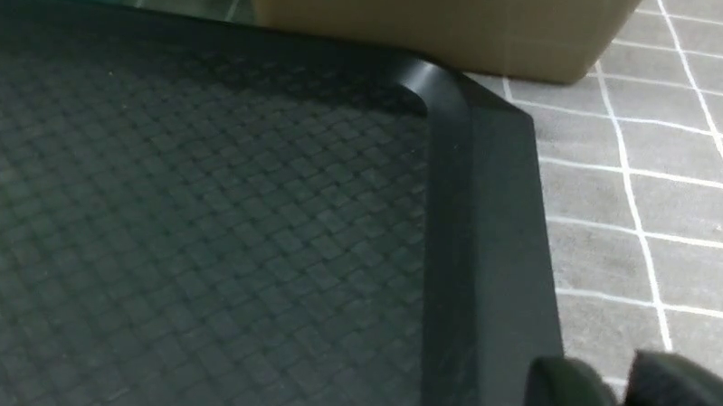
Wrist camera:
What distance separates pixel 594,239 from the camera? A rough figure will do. 33 cm
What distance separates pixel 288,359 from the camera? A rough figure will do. 27 cm
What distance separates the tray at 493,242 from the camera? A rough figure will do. 28 cm
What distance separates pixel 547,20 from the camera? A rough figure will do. 38 cm
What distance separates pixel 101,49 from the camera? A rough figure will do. 38 cm
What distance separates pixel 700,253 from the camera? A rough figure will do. 34 cm
